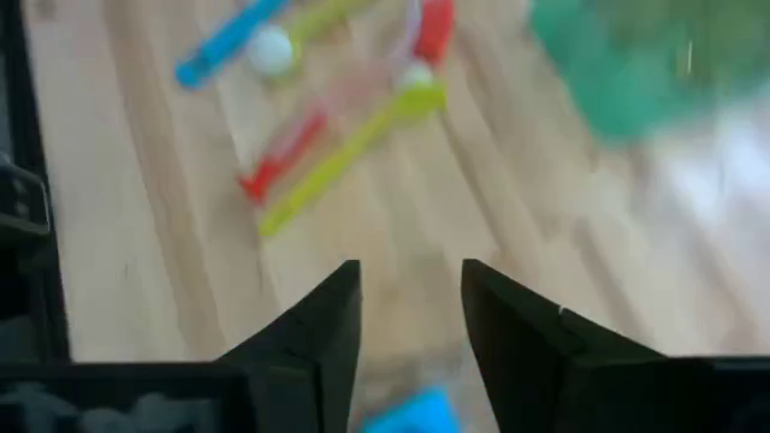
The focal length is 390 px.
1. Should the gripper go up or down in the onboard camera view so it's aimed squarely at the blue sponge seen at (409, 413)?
down
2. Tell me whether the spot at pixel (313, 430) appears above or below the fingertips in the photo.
Below
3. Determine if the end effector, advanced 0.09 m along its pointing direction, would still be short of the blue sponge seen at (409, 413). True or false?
True
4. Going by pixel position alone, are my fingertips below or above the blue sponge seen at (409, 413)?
Above
